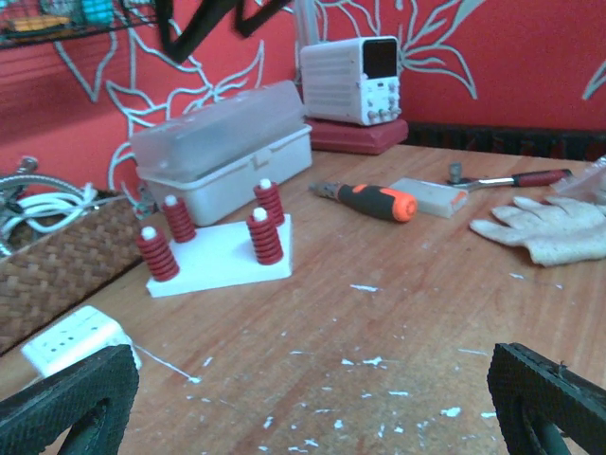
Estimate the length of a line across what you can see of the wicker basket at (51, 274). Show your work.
True span ≈ 7.8 cm
Edges: (39, 240), (79, 300)
Apparent span = √((79 - 39)² + (300 - 240)²) = 72 px
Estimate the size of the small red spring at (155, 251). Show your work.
True span ≈ 6.1 cm
Edges: (144, 227), (168, 279)
Apparent span = √((168 - 144)² + (279 - 227)²) = 57 px
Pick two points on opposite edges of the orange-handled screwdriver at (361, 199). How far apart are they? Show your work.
True span ≈ 3.5 cm
Edges: (359, 211), (366, 185)
Apparent span = √((366 - 359)² + (211 - 185)²) = 27 px
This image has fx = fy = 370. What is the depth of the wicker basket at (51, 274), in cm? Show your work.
Distance from the camera = focal length × true span / apparent span = 370 × 7.8 / 72 = 40.1 cm
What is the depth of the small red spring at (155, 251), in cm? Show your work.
Distance from the camera = focal length × true span / apparent span = 370 × 6.1 / 57 = 39.6 cm
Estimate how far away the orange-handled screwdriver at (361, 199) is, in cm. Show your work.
Distance from the camera = focal length × true span / apparent span = 370 × 3.5 / 27 = 48.0 cm
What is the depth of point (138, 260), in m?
0.48
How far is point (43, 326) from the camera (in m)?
0.39
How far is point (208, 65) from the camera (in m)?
0.68
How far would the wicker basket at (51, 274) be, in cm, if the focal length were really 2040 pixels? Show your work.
Distance from the camera = focal length × true span / apparent span = 2040 × 7.8 / 72 = 221.0 cm
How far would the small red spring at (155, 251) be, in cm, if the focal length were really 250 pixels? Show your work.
Distance from the camera = focal length × true span / apparent span = 250 × 6.1 / 57 = 26.8 cm
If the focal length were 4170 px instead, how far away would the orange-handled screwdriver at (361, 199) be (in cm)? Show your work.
Distance from the camera = focal length × true span / apparent span = 4170 × 3.5 / 27 = 540.6 cm
